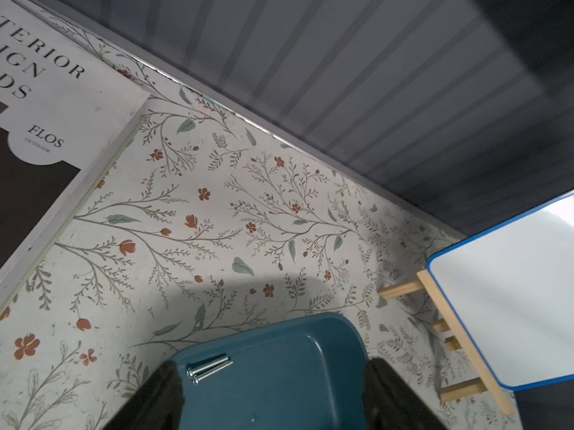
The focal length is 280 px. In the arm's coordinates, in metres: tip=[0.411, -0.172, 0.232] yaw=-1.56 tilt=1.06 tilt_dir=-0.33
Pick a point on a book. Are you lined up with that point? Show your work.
Book: at (7, 119)
Going straight down, the gripper lands at: (152, 374)
Gap right in the image: about -0.157 m
Gap up in the image: about 0.176 m
Image right, in the arm's axes = (cos(yaw), sin(yaw)) = (cos(-1.56), sin(-1.56)) = (0.011, -1.000)
Image up, in the arm's axes = (-sin(yaw), cos(yaw)) = (1.000, 0.011)
Move = gap right * image right + gap up * image up = -0.157 * (0.011, -1.000) + 0.176 * (1.000, 0.011) = (0.174, 0.159) m
Target = tip + move = (0.411, -0.172) + (0.174, 0.159) = (0.585, -0.013) m
Length of the move = sqrt(0.174^2 + 0.159^2) = 0.236 m
Lined up (within 0.02 m)? 0.236 >= 0.02, so no
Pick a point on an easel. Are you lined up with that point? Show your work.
Easel: at (485, 383)
Going straight down, the gripper lands at: (152, 374)
Gap right in the image: about 0.428 m
Gap up in the image: about -0.011 m
Image right, in the arm's axes = (cos(yaw), sin(yaw)) = (cos(-1.56), sin(-1.56)) = (0.011, -1.000)
Image up, in the arm's axes = (-sin(yaw), cos(yaw)) = (1.000, 0.011)
Move = gap right * image right + gap up * image up = 0.428 * (0.011, -1.000) + (-0.011) * (1.000, 0.011) = (-0.006, -0.428) m
Target = tip + move = (0.411, -0.172) + (-0.006, -0.428) = (0.405, -0.600) m
Length of the move = sqrt((-0.006)^2 + (-0.428)^2) = 0.428 m
Lined up (within 0.02 m)? 0.428 >= 0.02, so no
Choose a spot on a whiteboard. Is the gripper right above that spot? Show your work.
Whiteboard: at (551, 285)
Going straight down, the gripper lands at: (152, 374)
Gap right in the image: about 0.426 m
Gap up in the image: about 0.092 m
Image right, in the arm's axes = (cos(yaw), sin(yaw)) = (cos(-1.56), sin(-1.56)) = (0.011, -1.000)
Image up, in the arm's axes = (-sin(yaw), cos(yaw)) = (1.000, 0.011)
Move = gap right * image right + gap up * image up = 0.426 * (0.011, -1.000) + 0.092 * (1.000, 0.011) = (0.097, -0.425) m
Target = tip + move = (0.411, -0.172) + (0.097, -0.425) = (0.508, -0.597) m
Length of the move = sqrt(0.097^2 + (-0.425)^2) = 0.436 m
Lined up (within 0.02 m)? 0.436 >= 0.02, so no
